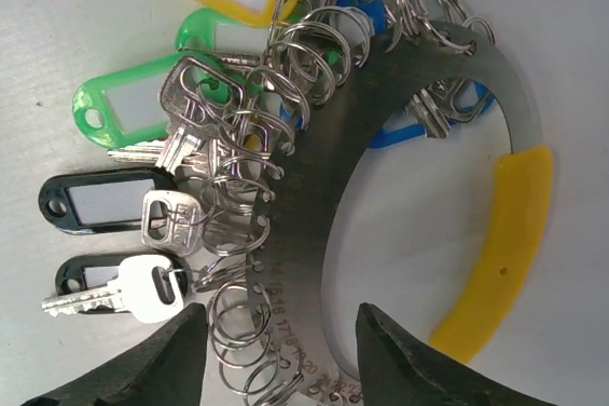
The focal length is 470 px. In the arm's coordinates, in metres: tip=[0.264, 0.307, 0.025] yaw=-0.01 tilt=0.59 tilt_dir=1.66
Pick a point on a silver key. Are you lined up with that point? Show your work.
Silver key: pixel (176, 238)
Going straight down, the gripper lands at: (283, 296)
Error right in the picture ≈ -0.037 m
Error up in the picture ≈ 0.020 m
Picture right, in the arm's axes = (cos(yaw), sin(yaw)) = (cos(-0.01), sin(-0.01)) = (1.000, -0.010)
Picture up, in the arm's axes = (-sin(yaw), cos(yaw)) = (0.010, 1.000)
Move = error right × picture right + error up × picture up = -0.037 × (1.000, -0.010) + 0.020 × (0.010, 1.000) = (-0.037, 0.020) m
New position = tip + move = (0.264, 0.307) + (-0.037, 0.020) = (0.227, 0.327) m
Length of the move = √((-0.037)² + 0.020²) = 0.042 m
Lined up (within 0.02 m)? 0.042 ≥ 0.02, so no
